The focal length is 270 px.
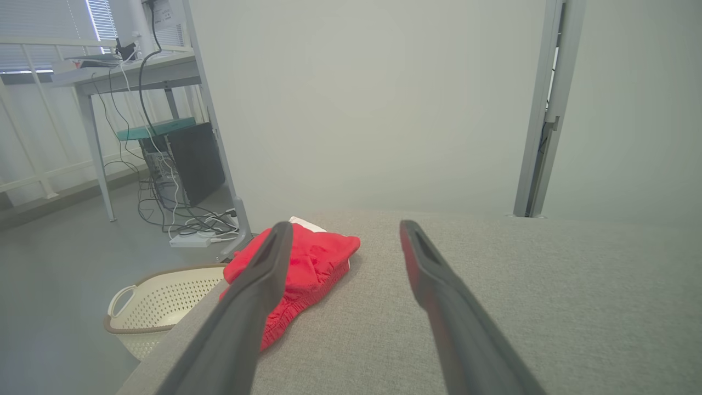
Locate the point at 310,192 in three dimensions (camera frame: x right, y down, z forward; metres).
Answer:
(-0.143, -0.065, 0.962)

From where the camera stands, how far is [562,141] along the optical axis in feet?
2.135

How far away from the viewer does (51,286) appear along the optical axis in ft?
3.528

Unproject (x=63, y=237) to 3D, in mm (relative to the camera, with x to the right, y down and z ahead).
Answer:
(-1661, 155, 1485)

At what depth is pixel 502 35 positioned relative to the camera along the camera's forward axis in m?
0.595

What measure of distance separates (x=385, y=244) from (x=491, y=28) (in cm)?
56.6

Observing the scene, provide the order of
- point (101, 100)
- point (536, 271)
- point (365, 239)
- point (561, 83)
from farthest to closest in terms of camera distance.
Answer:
point (101, 100)
point (561, 83)
point (365, 239)
point (536, 271)

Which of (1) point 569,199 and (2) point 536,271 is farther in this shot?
(1) point 569,199

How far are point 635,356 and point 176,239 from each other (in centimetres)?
156.2

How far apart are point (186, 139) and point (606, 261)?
1.970 m

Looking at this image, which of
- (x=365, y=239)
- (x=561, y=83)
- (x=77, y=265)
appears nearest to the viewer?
(x=365, y=239)

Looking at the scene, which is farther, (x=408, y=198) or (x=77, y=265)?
(x=77, y=265)

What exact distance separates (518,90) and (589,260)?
466mm

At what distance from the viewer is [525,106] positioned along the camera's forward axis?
2.092 feet

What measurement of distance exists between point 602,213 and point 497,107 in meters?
0.396

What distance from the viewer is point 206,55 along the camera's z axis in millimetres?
865

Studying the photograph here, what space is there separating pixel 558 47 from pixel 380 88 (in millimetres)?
415

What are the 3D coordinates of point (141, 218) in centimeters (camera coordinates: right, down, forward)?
(-129.1, 4.7, 163.8)

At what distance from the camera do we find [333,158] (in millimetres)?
872

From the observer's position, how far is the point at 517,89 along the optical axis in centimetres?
62.9

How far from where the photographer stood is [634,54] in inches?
20.93

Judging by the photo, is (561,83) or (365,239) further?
(561,83)

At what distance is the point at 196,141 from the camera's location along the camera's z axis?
1766 millimetres
